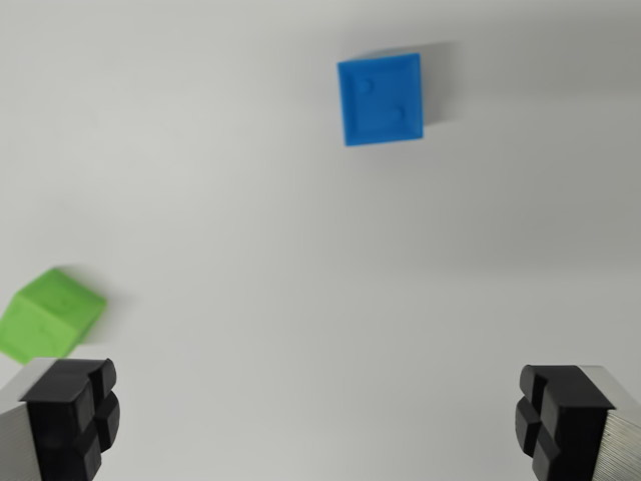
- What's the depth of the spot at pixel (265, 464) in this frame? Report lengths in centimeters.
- 49.5 centimeters
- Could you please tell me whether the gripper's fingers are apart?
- Yes, they are apart.
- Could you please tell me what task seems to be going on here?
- Possibly picking up or sorting small blocks.
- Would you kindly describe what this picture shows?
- A blue block and a green block rest on a plain pale-grey surface, with the black-tipped fingers of a gripper visible in the two lower corners.
